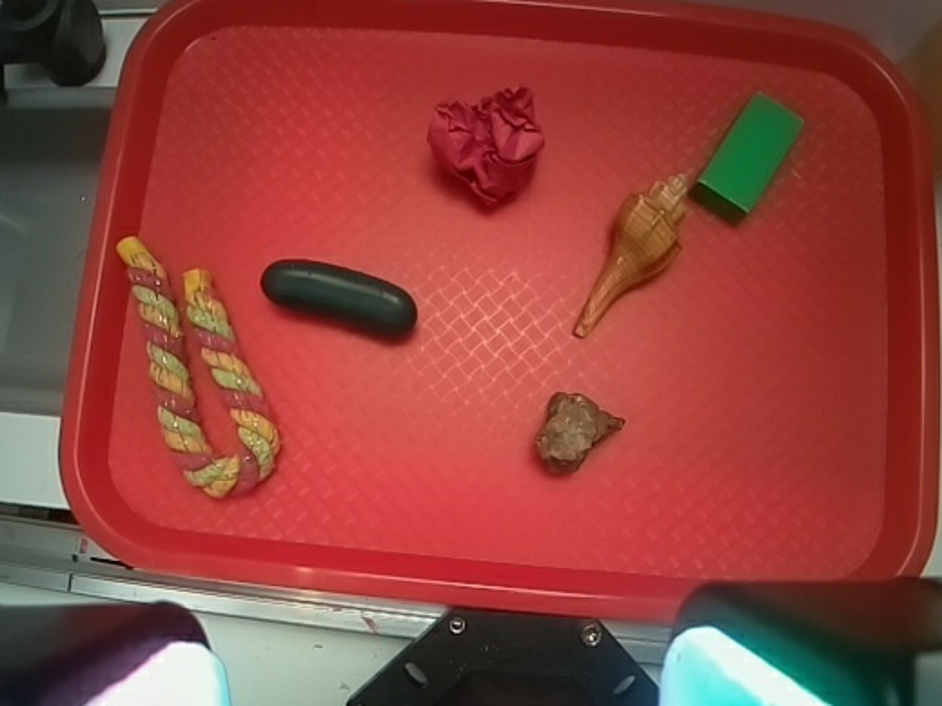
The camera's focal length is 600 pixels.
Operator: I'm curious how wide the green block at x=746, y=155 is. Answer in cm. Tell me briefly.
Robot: The green block at x=746, y=155 has a width of 2.9 cm.
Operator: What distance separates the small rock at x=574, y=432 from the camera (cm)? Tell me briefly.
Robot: The z-distance from the camera to the small rock at x=574, y=432 is 24.8 cm.
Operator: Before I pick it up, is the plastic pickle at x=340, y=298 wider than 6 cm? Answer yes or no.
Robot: No
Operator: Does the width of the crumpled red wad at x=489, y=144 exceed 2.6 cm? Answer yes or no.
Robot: Yes
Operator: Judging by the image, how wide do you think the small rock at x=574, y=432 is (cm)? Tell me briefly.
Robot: The span of the small rock at x=574, y=432 from edge to edge is 3.4 cm.
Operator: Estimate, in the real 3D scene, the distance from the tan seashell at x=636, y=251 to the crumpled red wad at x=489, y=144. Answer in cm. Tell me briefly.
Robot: From the tan seashell at x=636, y=251 to the crumpled red wad at x=489, y=144 it is 8.1 cm.
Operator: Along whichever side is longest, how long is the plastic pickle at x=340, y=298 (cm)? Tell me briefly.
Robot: Physically, the plastic pickle at x=340, y=298 is about 7.3 cm in length.
